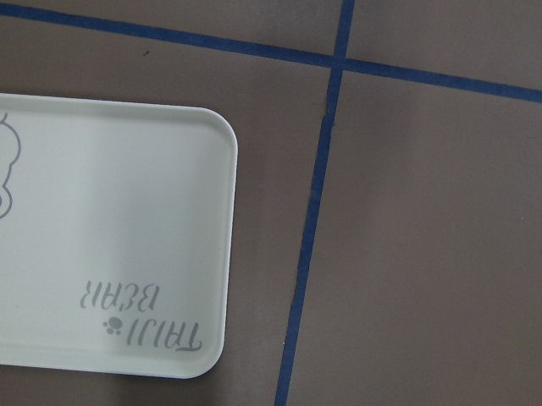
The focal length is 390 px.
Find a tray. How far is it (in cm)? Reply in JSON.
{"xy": [117, 189], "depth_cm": 32.9}
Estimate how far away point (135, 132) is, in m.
0.327
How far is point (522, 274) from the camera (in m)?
0.337
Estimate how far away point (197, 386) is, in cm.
33.6
